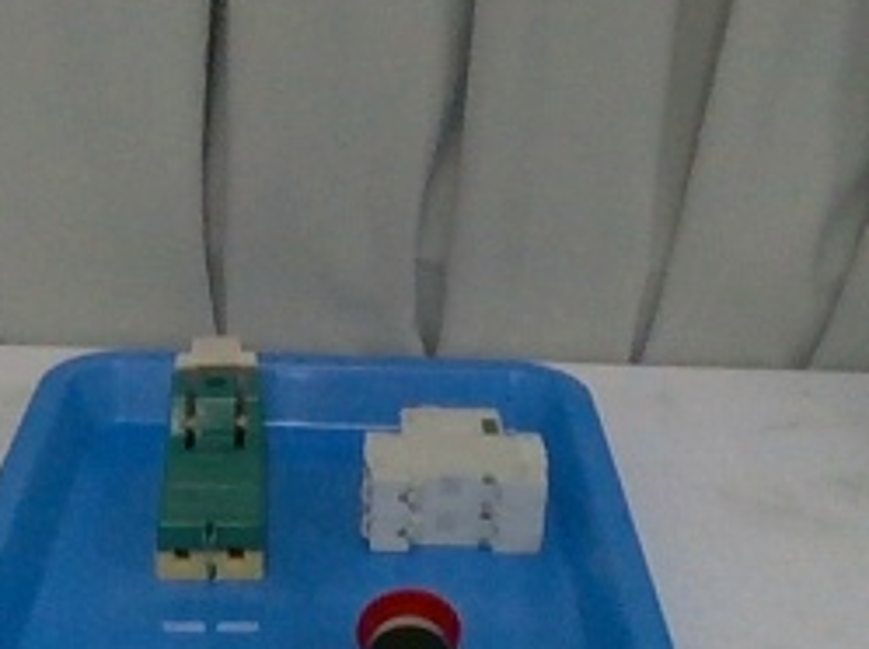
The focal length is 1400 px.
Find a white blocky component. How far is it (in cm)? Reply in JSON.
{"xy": [455, 479], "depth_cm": 58.0}
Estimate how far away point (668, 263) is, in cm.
72.0
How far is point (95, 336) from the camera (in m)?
0.750
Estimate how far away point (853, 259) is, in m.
0.709
